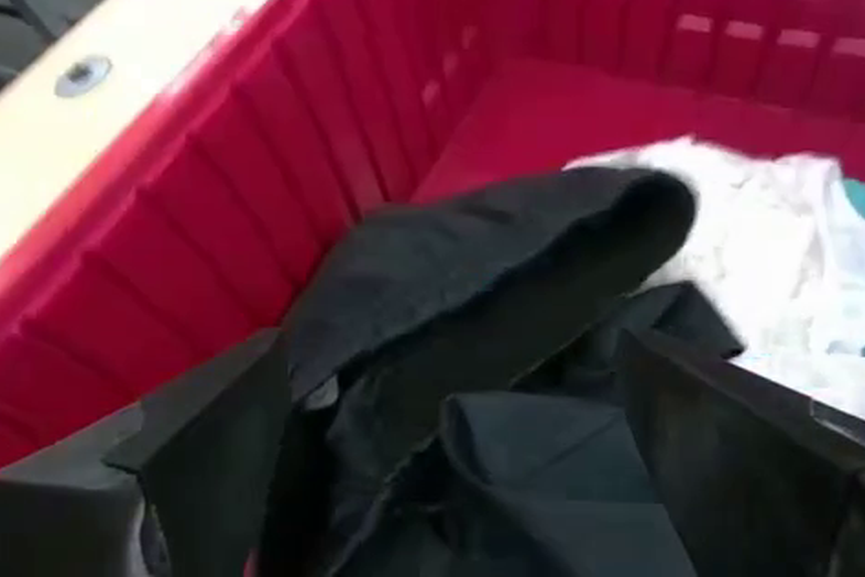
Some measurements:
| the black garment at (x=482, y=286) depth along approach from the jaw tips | 16.0 cm. |
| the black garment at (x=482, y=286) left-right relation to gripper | Right. |
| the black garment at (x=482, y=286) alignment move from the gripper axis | 3.0 cm to the right, 5.4 cm down. |
